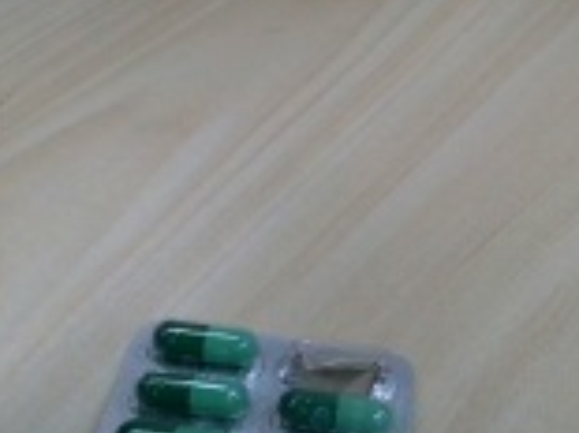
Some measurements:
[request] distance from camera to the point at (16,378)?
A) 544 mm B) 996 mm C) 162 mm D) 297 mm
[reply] C
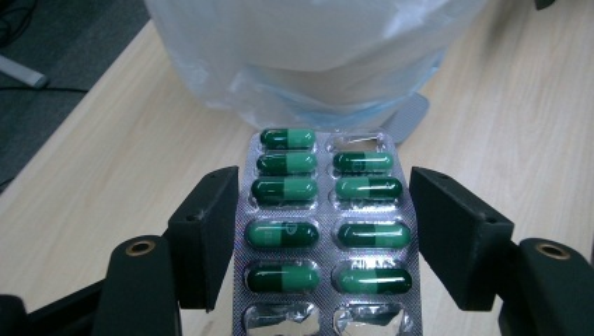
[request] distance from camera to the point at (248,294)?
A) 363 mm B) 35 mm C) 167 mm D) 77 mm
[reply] D
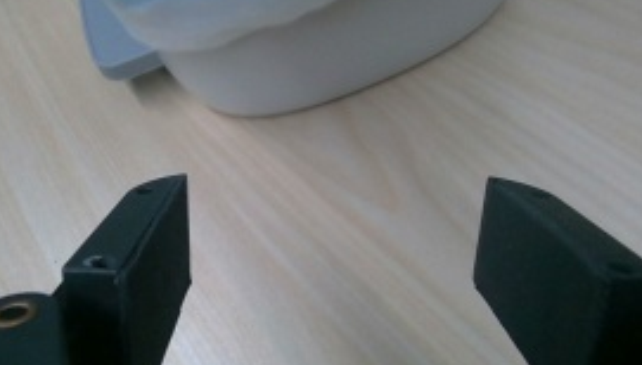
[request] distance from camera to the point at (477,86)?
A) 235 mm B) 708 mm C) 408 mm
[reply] A
